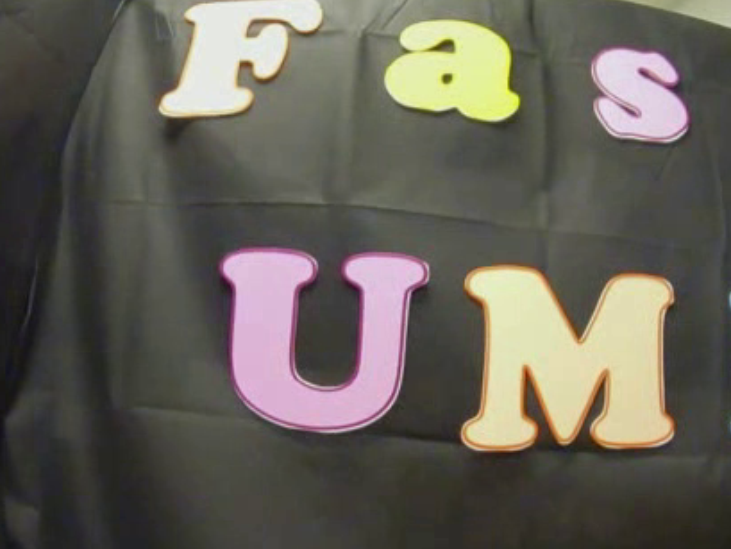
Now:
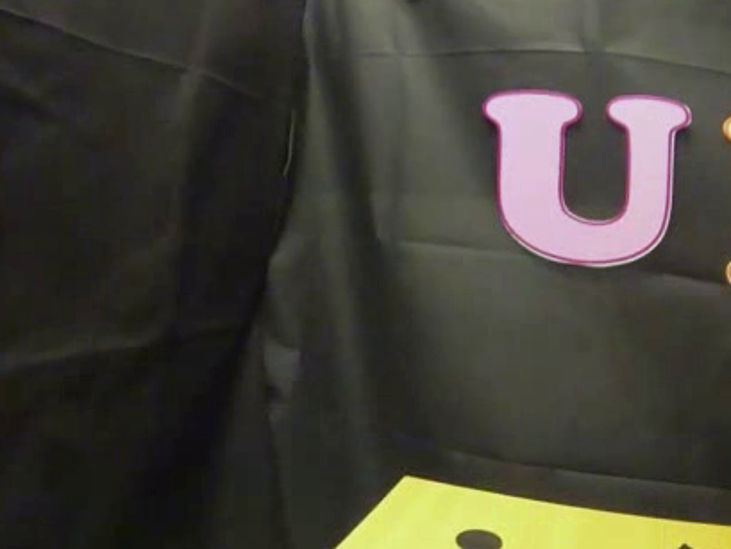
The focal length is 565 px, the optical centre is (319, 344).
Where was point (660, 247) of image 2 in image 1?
[391, 412]
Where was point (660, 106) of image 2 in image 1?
[398, 264]
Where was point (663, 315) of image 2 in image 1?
[400, 475]
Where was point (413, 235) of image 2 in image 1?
[141, 394]
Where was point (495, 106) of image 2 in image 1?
[232, 265]
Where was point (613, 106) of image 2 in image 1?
[350, 265]
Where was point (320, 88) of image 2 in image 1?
[67, 233]
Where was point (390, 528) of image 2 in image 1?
out of view
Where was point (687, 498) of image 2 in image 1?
out of view
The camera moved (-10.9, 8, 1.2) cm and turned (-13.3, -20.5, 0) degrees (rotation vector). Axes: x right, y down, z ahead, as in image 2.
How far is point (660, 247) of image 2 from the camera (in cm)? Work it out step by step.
In image 1: (391, 412)
Lens distortion: too large to triangulate
Depth ≈ 68.0 cm
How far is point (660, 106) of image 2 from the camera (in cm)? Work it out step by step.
In image 1: (398, 264)
Lens distortion: too large to triangulate
Depth ≈ 64.2 cm
